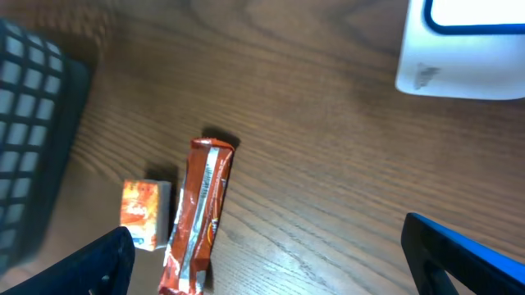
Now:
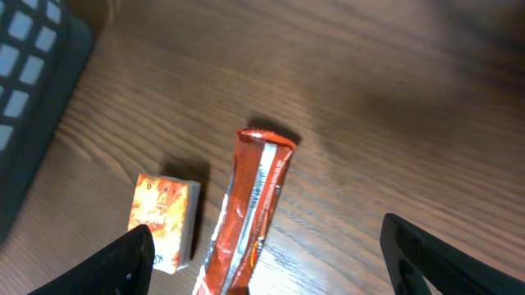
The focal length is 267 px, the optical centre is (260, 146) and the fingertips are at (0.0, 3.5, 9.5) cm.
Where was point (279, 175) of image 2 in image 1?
[223, 171]
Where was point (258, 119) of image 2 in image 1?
[209, 128]
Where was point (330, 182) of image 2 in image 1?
[262, 173]
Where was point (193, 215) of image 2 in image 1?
[166, 207]
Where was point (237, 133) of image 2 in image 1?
[191, 142]
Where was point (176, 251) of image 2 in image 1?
[153, 234]
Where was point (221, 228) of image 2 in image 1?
[181, 214]
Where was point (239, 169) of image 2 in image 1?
[190, 169]
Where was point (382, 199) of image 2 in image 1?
[299, 183]
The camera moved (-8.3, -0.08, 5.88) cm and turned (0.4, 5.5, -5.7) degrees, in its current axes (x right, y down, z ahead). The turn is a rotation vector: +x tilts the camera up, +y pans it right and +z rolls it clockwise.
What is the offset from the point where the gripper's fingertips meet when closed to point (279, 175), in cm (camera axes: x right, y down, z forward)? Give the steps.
Same point in image 1: (223, 171)
Lens distortion: small
Without the rotation = (223, 171) rotated by (-0.4, -5.5, 5.7) degrees = (194, 168)
Shift in x = 194 - 279 = -85 px
Pixels from centre = 194 - 260 = -66 px
Depth = (focal length * move right - pixels from centre * move ahead) / shift = (267 * (-8.3) - (-66) * 5.88) / (-85) = (-2216.1 - (-388.08)) / (-85) = -1828.02 / (-85) = 21.5 cm
Right of the camera = (x - centre x) * depth / focal length = (279 - 260) * 21.5 / 267 = 1.5 cm
Down from the camera = (y - centre y) * depth / focal length = (175 - 146) * 21.5 / 267 = 2.3 cm
From the fingertips = (right, down, depth) - fingertips = (1.5, 2.3, 21.5) - (0.0, 3.5, 9.5) = (1.5, -1.2, 12.0) cm
Is that point where the fingertips would close? no
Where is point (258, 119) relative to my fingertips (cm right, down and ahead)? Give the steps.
Same point in image 1: (209, 128)
Lens distortion: small
Without the rotation = (209, 128) rotated by (-0.4, -5.5, 5.7) degrees = (184, 123)
Shift in x = 184 - 258 = -74 px
Pixels from centre = 184 - 260 = -76 px
Depth = (focal length * move right - pixels from centre * move ahead) / shift = (267 * (-8.3) - (-76) * 5.88) / (-74) = (-2216.1 - (-446.88)) / (-74) = -1769.22 / (-74) = 23.9 cm
Right of the camera = (x - centre x) * depth / focal length = (258 - 260) * 23.9 / 267 = -0.2 cm
Down from the camera = (y - centre y) * depth / focal length = (119 - 146) * 23.9 / 267 = -2.4 cm
From the fingertips = (right, down, depth) - fingertips = (-0.2, -2.4, 23.9) - (0.0, 3.5, 9.5) = (-0.2, -5.9, 14.4) cm
Is that point where the fingertips would close? no
